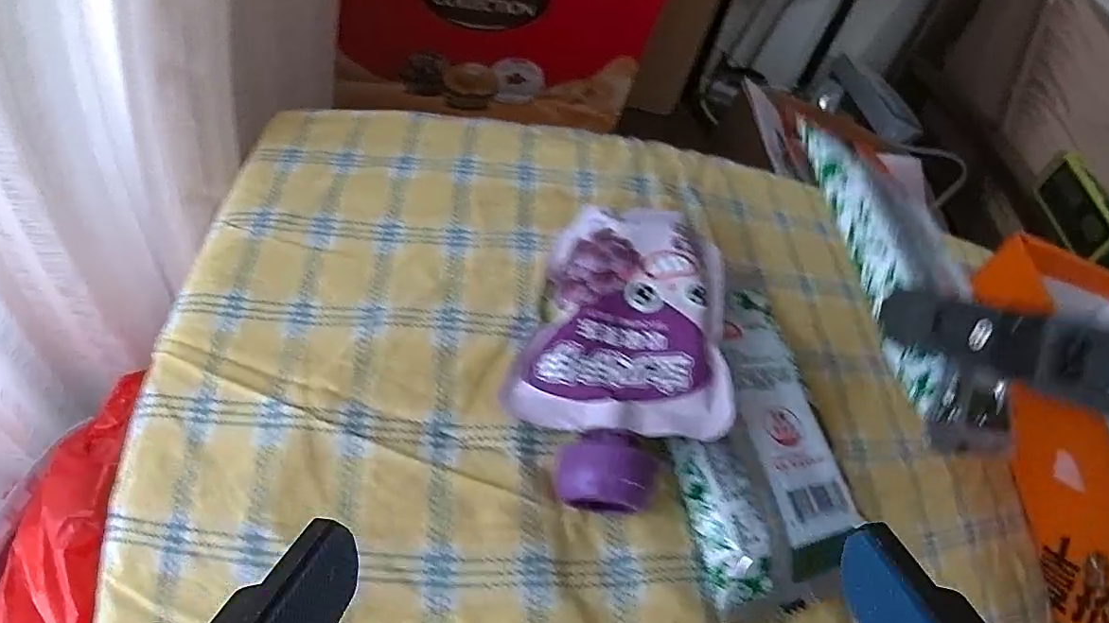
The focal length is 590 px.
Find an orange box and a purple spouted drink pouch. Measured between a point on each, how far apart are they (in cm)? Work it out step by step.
Orange box: at (1083, 502), depth ≈ 20.1 cm
Purple spouted drink pouch: at (626, 361), depth ≈ 19.8 cm
Difference across the image ≈ 23.3 cm
Depth difference = 20.1 − 19.8 = 0.3 cm
Total distance = √(difference across the image² + depth difference²) = √(23.3² + 0.3²) = 23.3 cm
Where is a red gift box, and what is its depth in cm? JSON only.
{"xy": [473, 8], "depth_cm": 45.0}
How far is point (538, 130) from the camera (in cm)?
29.4
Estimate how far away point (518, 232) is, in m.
0.251
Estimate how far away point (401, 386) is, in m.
0.194
